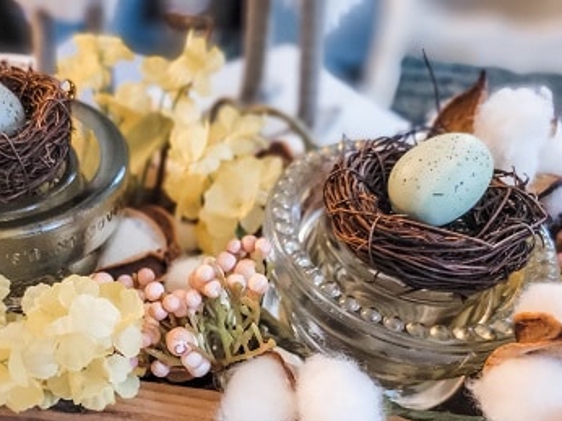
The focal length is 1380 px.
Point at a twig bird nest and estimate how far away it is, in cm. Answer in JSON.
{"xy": [424, 243], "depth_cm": 44.7}
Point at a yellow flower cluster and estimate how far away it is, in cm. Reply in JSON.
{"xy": [185, 132], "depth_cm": 52.4}
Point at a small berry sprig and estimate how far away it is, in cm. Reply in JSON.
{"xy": [205, 312], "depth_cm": 47.9}
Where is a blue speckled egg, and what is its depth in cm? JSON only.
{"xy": [440, 177], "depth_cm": 44.6}
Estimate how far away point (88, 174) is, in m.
0.508
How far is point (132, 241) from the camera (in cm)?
52.7
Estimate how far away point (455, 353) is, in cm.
46.7
